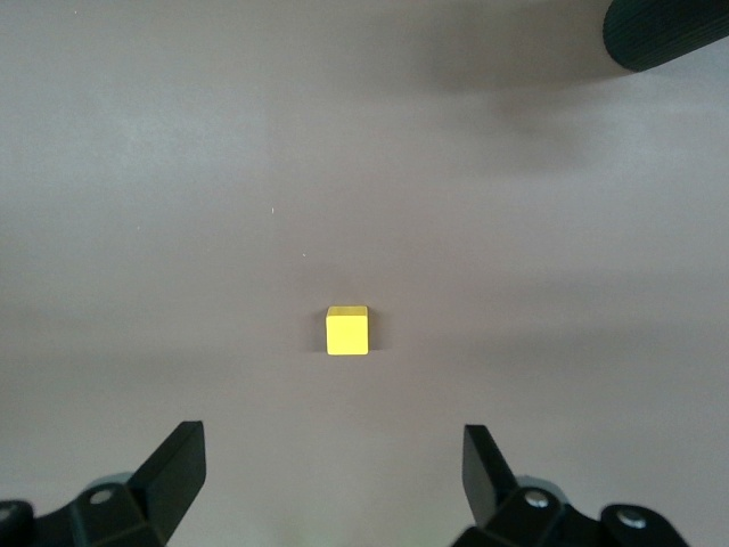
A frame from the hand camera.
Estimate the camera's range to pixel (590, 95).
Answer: Around 52.6 cm
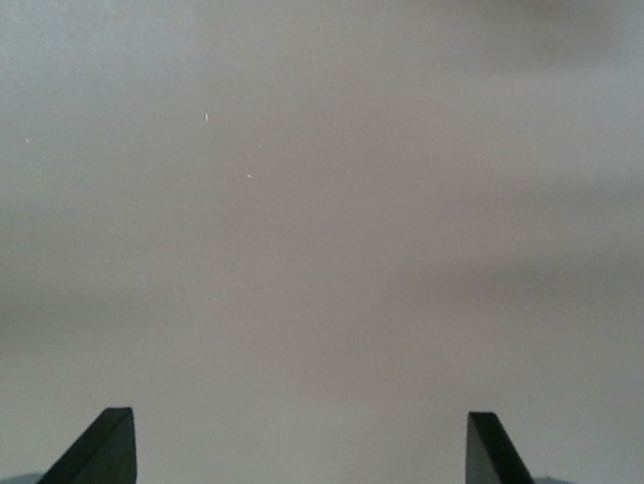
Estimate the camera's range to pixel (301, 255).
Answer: Around 57.3 cm
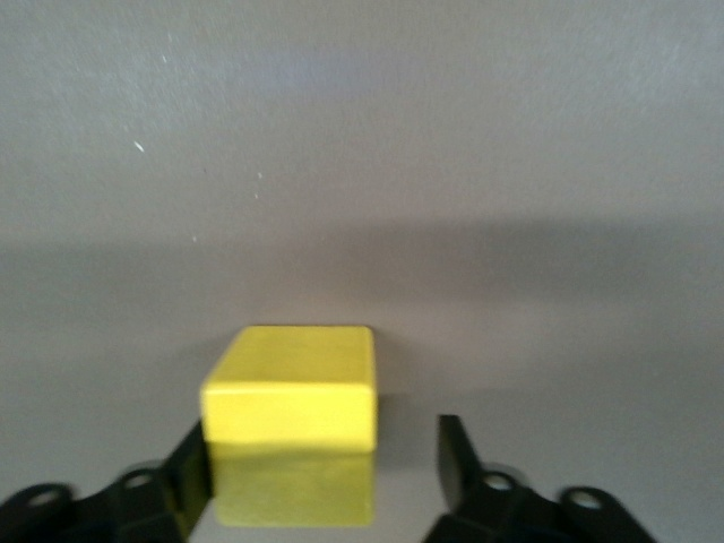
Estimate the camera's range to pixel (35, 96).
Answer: Around 15.0 cm
